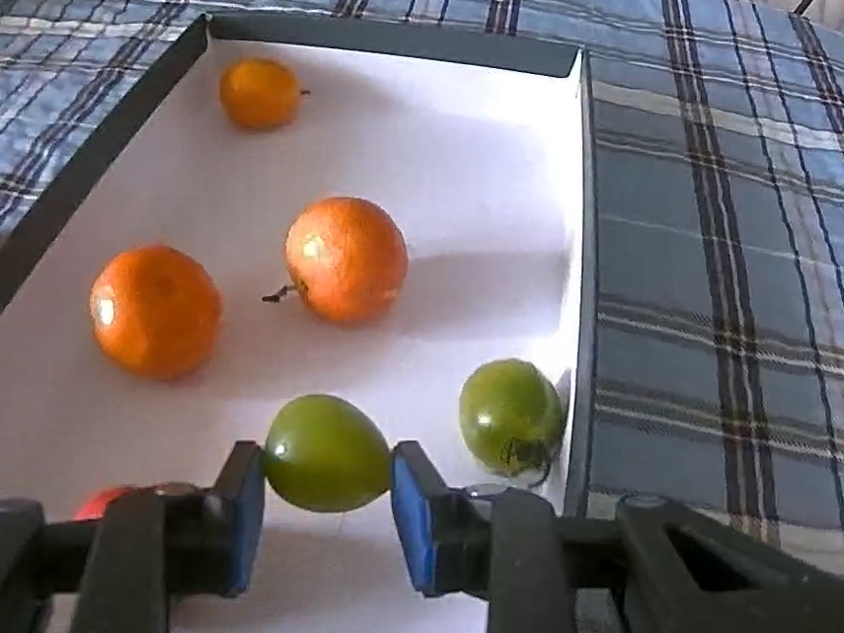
A rope from the camera is just long enough to reach the orange fruit at pixel [259, 93]. Would it reach the green fruit at pixel [324, 445] too?
yes
Once the picture is rotated 180 degrees, which would have the larger top-origin y pixel value, the orange fruit at pixel [259, 93] or the green fruit at pixel [324, 445]?
the orange fruit
Left or right: which direction should I push the orange fruit at pixel [259, 93] to close its gap with the photo's centre line?
right
Suppose a toy car drives from the orange fruit at pixel [259, 93] straight to the photo's left side. Does it have to cross the middle of the photo?
no
